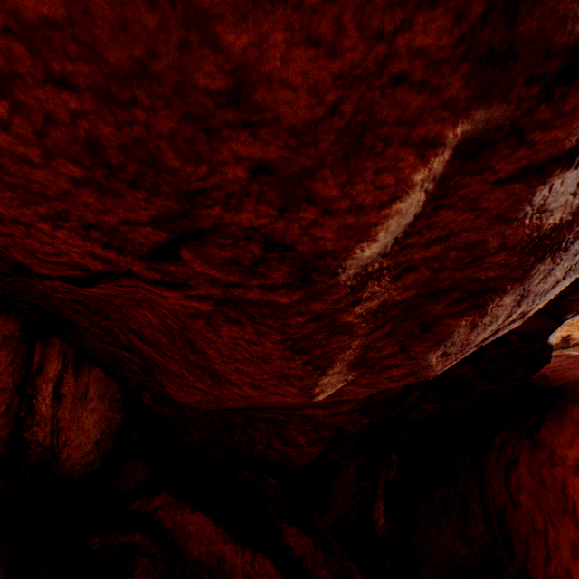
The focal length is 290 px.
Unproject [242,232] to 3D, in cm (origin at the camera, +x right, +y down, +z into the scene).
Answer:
(-30, -37, 185)

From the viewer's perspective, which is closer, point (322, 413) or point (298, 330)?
point (298, 330)

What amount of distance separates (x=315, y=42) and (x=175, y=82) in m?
0.63

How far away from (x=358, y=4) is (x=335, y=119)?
411mm

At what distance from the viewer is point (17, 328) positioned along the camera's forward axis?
5492mm

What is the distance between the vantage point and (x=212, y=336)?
280 centimetres

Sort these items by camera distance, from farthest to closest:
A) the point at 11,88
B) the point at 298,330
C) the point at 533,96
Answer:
the point at 298,330 → the point at 533,96 → the point at 11,88

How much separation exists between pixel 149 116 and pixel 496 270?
116 inches

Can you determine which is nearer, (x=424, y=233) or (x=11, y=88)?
(x=11, y=88)

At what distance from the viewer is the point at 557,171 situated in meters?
1.94

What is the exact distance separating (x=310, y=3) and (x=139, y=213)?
1.33 meters

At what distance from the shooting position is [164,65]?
48.2 inches

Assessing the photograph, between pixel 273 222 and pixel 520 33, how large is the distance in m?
1.45

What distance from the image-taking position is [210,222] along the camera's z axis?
1.76 meters

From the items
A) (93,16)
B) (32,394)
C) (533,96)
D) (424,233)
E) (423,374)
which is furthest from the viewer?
(32,394)

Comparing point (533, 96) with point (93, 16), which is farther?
point (533, 96)

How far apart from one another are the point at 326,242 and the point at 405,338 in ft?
6.00

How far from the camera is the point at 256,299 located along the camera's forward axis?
2264 millimetres

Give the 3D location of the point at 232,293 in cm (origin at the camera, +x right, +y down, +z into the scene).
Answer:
(-44, 3, 227)

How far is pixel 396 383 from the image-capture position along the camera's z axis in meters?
4.02

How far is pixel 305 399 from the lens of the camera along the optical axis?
10.7 ft

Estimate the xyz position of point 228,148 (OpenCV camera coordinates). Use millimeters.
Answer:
(-308, -710, 1461)

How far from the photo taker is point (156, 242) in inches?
75.0
